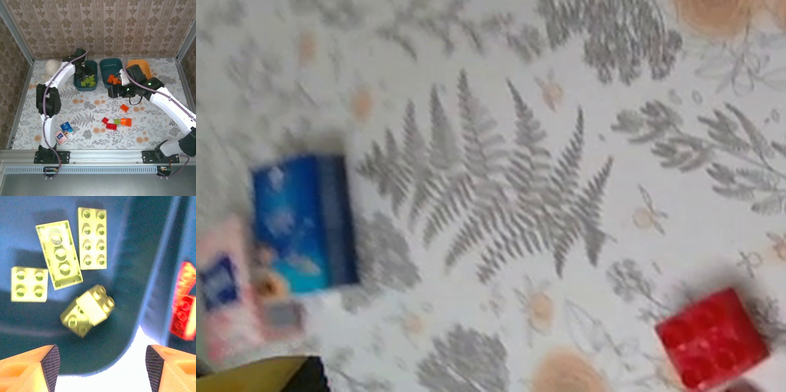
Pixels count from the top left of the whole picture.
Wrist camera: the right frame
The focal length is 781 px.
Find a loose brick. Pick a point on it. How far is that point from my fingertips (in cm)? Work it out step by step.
Where the fingertips would meet: pixel (598, 389), depth ~ 9.3 cm
Loose brick: pixel (715, 339), depth ~ 30.0 cm
Ahead = object depth - fingertip depth = 30.0 - 9.3 = 20.7 cm
Right of the fingertips ~ 4.8 cm
Down from the fingertips ~ 6.0 cm
Total distance = sqrt(ahead**2 + right**2 + down**2) = sqrt(20.7**2 + 4.8**2 + 6.0**2) = 22.1 cm
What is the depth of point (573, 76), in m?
0.364
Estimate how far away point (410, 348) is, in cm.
39.9
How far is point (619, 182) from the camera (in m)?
0.348
